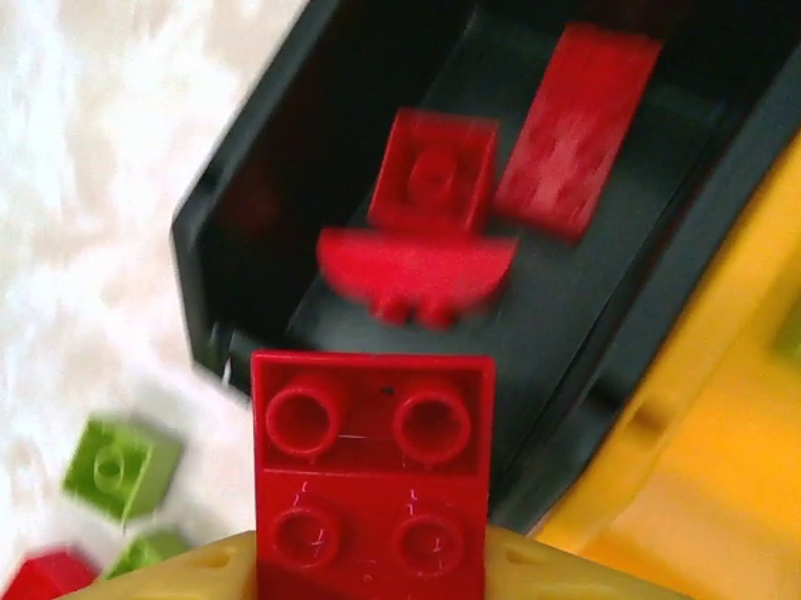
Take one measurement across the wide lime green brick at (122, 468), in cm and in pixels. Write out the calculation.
Physical span: about 3.7 cm
Edges: (77, 450), (167, 487)
Span in pixels = sqrt((167 - 77)^2 + (487 - 450)^2) = 97 px
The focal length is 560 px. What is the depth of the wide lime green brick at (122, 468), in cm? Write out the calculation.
Depth = focal length * physical span / span in pixels = 560 * 3.7 / 97 = 21.4 cm
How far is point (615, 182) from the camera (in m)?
0.196
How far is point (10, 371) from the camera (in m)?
0.255
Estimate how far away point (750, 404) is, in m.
0.176
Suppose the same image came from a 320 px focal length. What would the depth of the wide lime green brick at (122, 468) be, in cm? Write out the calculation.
Depth = focal length * physical span / span in pixels = 320 * 3.7 / 97 = 12.2 cm
